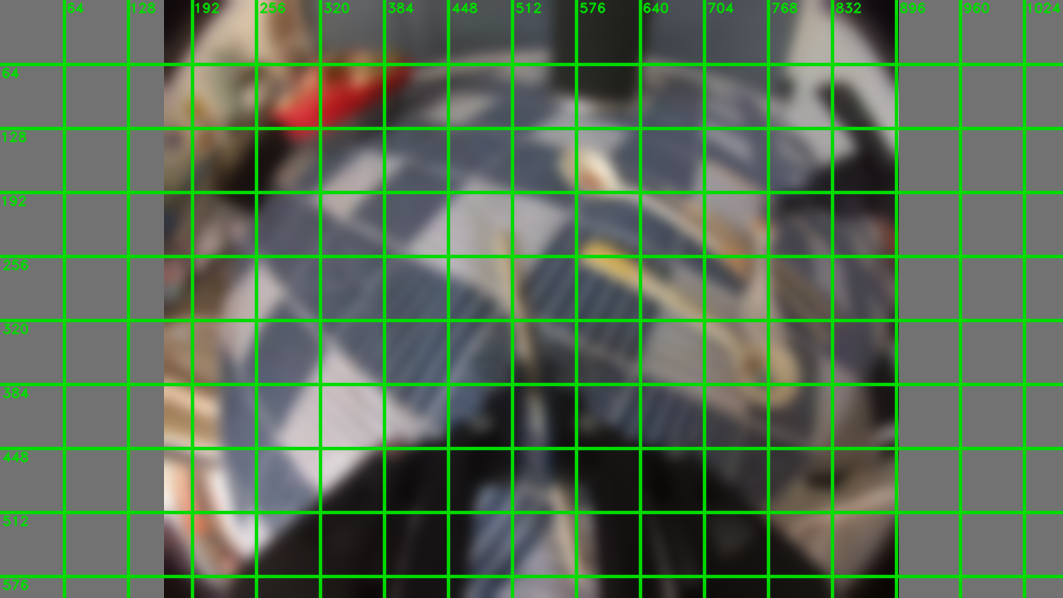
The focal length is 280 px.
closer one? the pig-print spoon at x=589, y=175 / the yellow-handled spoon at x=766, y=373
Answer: The yellow-handled spoon is in front.
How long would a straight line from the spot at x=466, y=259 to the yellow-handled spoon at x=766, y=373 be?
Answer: They're about 19.5 cm apart.
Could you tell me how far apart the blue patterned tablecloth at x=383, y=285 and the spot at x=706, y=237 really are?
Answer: About 20.6 cm, straight-line.
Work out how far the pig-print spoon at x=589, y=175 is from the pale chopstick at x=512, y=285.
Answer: approx 10.6 cm
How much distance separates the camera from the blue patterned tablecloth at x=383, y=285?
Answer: That's 15.2 cm.
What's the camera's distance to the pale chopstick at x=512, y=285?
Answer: About 15.1 cm.
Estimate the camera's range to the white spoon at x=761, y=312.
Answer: 13.1 cm from the camera.
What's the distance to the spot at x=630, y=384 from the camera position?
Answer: Roughly 12.7 cm.
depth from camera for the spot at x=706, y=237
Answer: It's roughly 15.8 cm from the lens.
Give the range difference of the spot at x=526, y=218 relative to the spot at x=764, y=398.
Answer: Approximately 6.4 cm.
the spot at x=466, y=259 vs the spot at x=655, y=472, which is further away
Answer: The spot at x=466, y=259 is farther.
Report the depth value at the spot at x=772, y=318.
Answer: It's roughly 12.7 cm from the lens.
